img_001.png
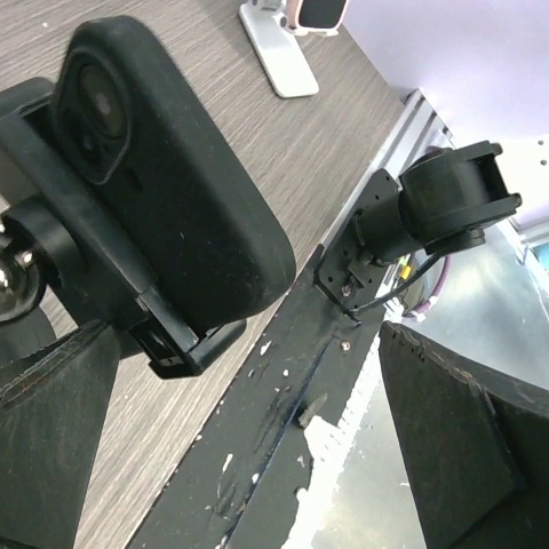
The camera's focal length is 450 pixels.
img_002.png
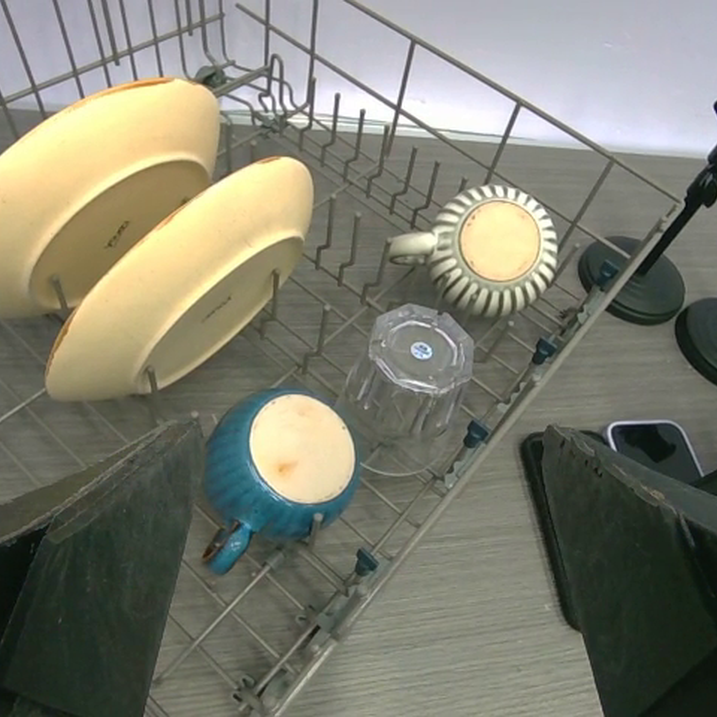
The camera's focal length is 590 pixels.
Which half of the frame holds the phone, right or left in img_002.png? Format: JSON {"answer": "right"}
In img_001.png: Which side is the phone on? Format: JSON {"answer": "left"}
